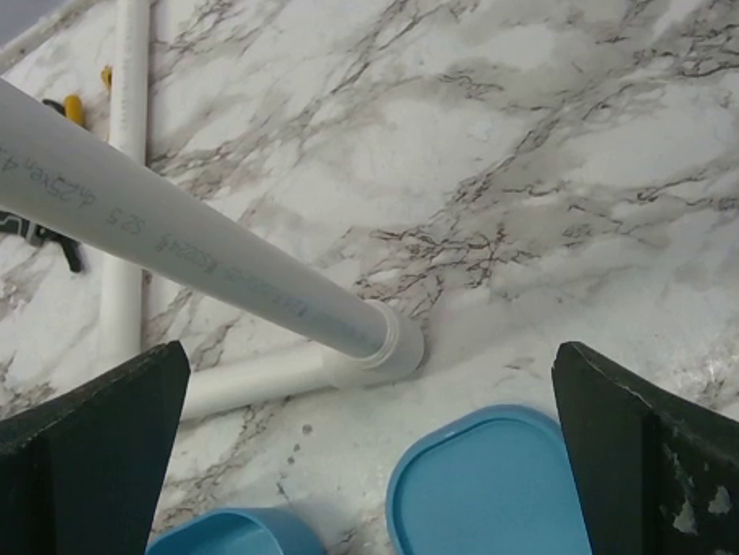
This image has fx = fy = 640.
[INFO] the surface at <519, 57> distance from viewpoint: 36 centimetres.
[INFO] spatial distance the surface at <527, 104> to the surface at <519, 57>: 3 centimetres.
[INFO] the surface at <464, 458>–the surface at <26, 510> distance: 24 centimetres.
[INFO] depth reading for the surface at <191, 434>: 39 centimetres.
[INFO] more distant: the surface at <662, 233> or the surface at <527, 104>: The surface at <527, 104>.
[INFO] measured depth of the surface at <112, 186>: 15 centimetres.
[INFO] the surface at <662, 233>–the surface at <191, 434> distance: 29 centimetres.
